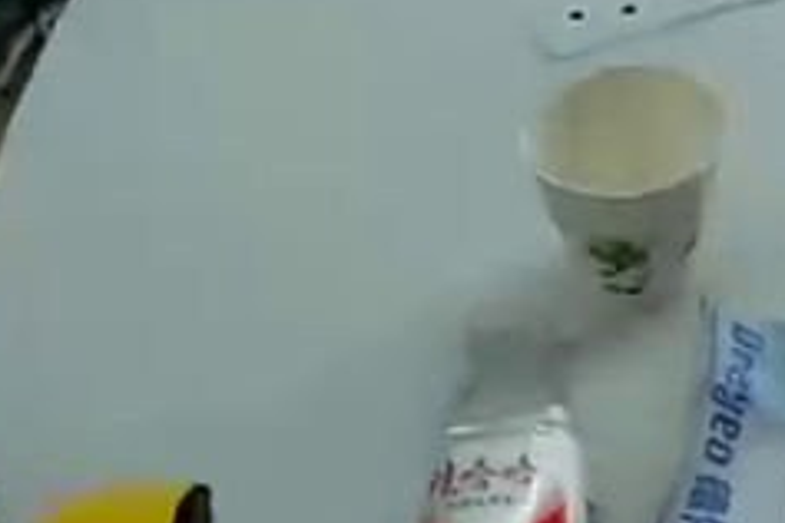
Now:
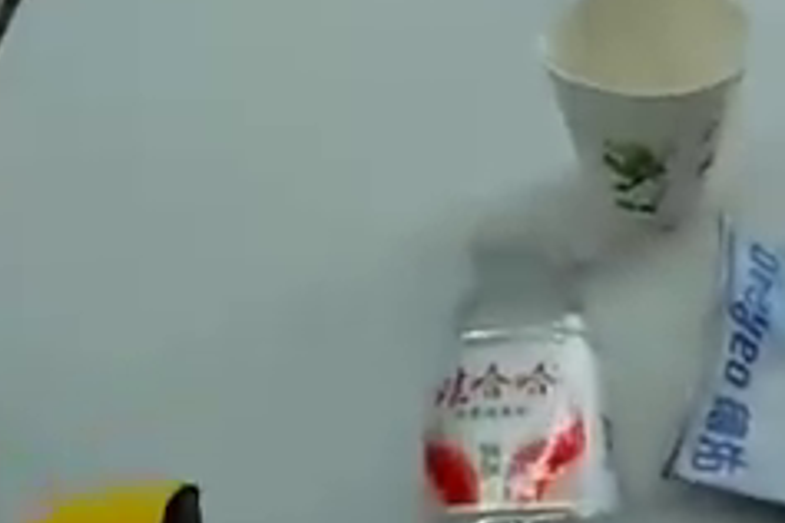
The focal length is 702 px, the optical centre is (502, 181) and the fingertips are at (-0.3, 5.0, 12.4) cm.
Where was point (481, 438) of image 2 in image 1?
out of view
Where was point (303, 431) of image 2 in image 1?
[310, 510]
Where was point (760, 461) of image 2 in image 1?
out of view
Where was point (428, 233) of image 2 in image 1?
[426, 314]
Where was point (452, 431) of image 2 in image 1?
[443, 521]
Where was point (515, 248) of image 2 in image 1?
[505, 334]
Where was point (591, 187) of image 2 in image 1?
[578, 271]
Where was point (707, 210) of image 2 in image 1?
[691, 290]
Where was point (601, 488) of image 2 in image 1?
out of view
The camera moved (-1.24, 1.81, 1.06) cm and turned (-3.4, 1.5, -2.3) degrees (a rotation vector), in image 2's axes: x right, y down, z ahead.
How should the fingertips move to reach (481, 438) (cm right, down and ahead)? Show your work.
Same point in image 1: out of view, so can't triangulate
Depth by eye: about 17.4 cm
Right of the camera: about -0.5 cm
Down from the camera: about 6.7 cm
From the fingertips = (right, down, depth) - fingertips = (-0.5, 6.7, 17.4) - (-0.3, 5.0, 12.4) = (-0.2, 1.7, 5.0) cm
Between the fingers? no
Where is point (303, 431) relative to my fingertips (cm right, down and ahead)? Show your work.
Same point in image 1: (310, 510)
Lens distortion: too large to triangulate
Depth by eye: about 23.9 cm
Right of the camera: about -7.4 cm
Down from the camera: about 9.2 cm
From the fingertips = (right, down, depth) - fingertips = (-7.4, 9.2, 23.9) - (-0.3, 5.0, 12.4) = (-7.1, 4.2, 11.5) cm
Between the fingers? no
